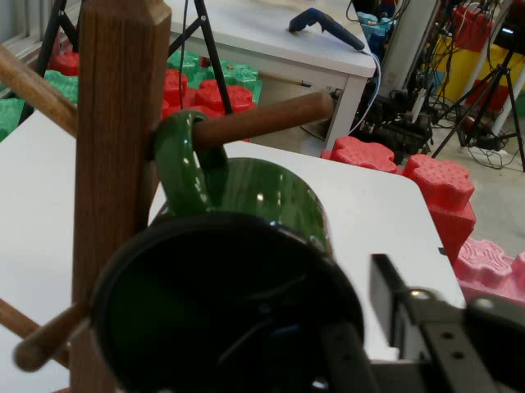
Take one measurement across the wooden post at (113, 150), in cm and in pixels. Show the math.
Real size ≈ 2.2 cm
Opposite edges: (76, 148), (147, 152)
Size in the image = sqrt((147 - 76)^2 + (152 - 148)^2) = 71 px
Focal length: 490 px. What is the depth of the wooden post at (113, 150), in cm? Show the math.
Distance = focal length * real size / size in the image = 490 * 2.2 / 71 = 15.2 cm
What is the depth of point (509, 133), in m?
2.725
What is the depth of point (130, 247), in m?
0.154
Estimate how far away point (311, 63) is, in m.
1.284
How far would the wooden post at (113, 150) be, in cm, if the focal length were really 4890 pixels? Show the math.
Distance = focal length * real size / size in the image = 4890 * 2.2 / 71 = 151.5 cm
